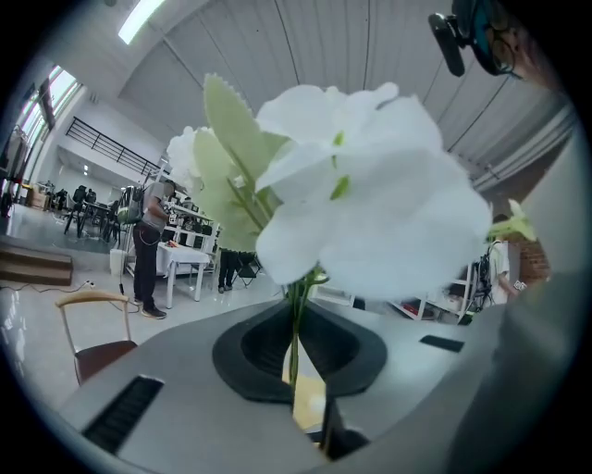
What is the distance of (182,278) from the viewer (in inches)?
93.18

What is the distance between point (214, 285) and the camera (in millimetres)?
2608

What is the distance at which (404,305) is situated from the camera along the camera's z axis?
248.8 centimetres

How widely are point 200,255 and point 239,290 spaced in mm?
1382

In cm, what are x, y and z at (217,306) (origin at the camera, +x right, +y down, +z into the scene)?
(-117.1, 114.6, 183.4)

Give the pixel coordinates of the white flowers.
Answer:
(370, 203)

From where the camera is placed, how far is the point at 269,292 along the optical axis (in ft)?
10.366

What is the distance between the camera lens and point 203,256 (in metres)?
1.832

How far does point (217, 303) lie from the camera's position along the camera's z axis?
1942 millimetres

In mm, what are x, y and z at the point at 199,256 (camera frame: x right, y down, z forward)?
(-1353, 351, 1752)

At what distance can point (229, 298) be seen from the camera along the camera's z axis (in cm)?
224.7

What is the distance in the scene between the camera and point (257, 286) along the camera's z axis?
337.6 centimetres
